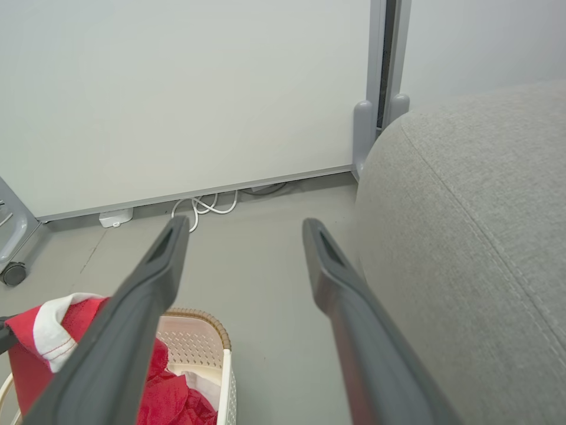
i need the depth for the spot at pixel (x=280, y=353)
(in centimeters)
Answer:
50.1 cm.
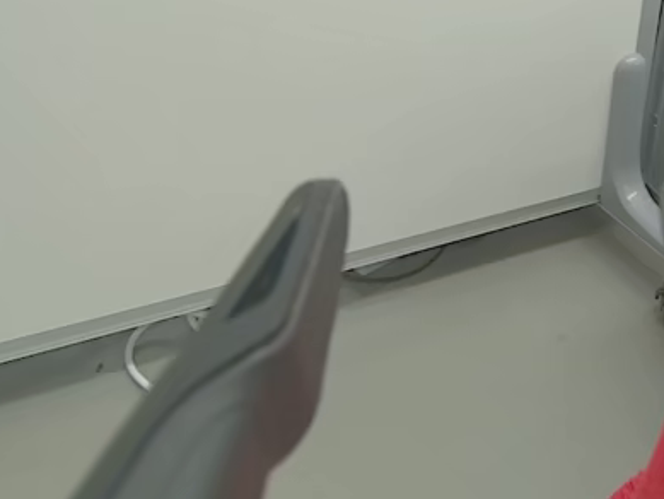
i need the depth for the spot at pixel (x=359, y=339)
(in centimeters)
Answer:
85.9 cm.
